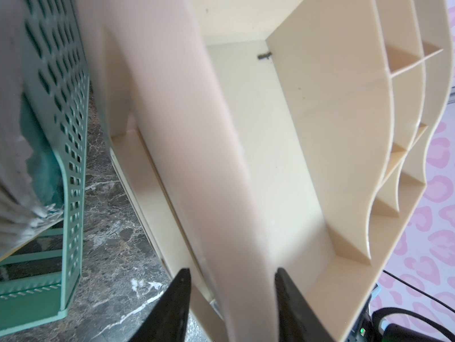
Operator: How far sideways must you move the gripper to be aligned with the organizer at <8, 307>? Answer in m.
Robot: 0.21 m left
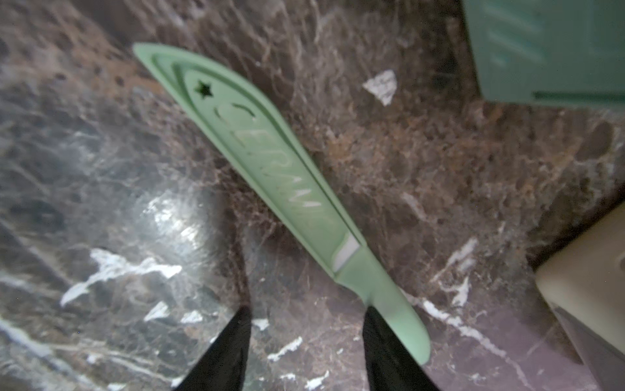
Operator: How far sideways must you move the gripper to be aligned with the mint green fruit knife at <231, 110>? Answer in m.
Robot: 0.02 m left
